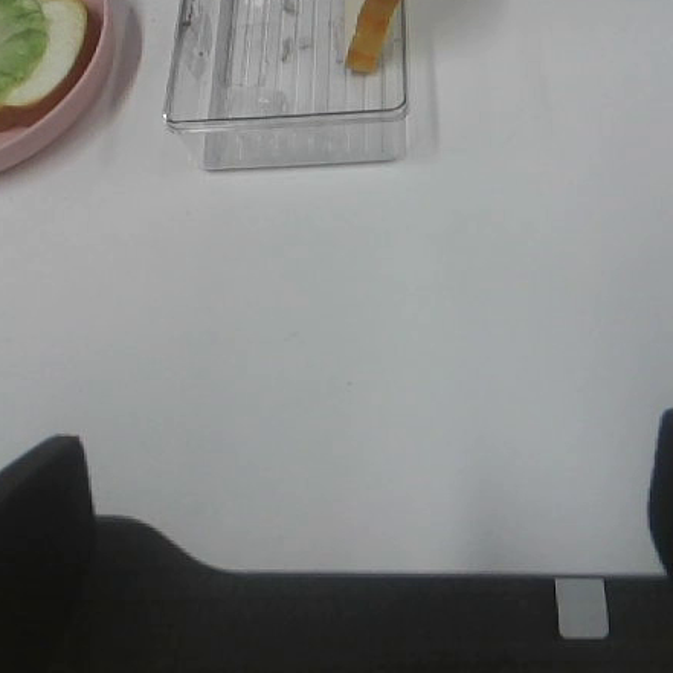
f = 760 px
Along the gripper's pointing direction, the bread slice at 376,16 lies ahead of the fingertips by 34.3 cm.
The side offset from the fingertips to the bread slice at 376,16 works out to 1.8 cm right.
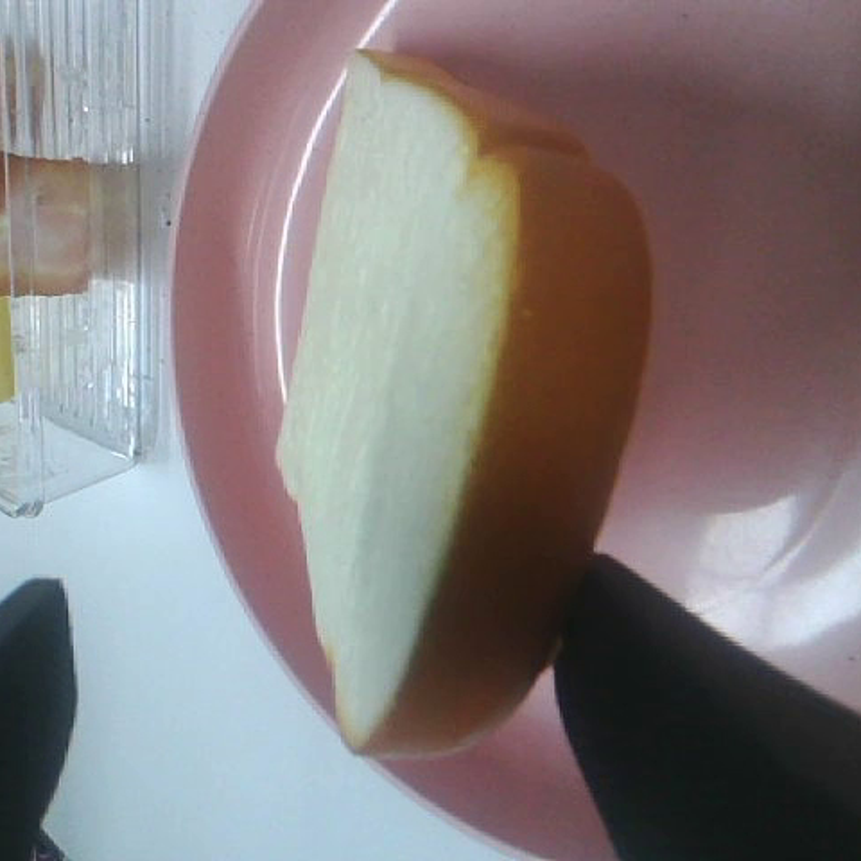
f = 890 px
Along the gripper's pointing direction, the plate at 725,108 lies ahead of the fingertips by 6.8 cm.
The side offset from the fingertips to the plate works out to 7.8 cm right.
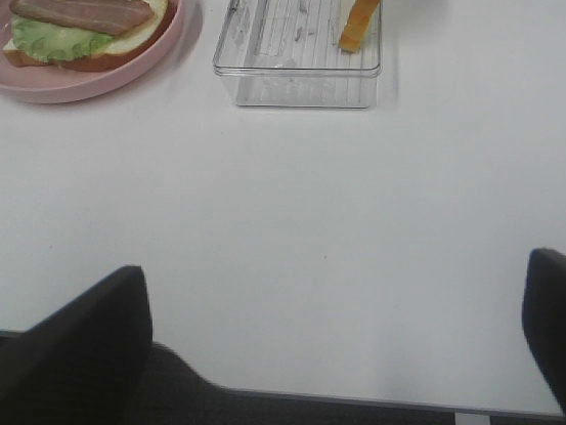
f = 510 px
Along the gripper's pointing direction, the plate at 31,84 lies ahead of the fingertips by 34.8 cm.
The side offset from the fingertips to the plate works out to 25.0 cm left.
